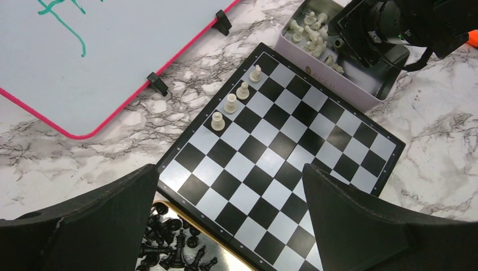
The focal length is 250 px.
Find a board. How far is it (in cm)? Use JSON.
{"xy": [229, 169], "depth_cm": 34.3}
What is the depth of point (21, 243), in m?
0.06
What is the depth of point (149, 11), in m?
0.32
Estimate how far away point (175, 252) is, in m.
0.32
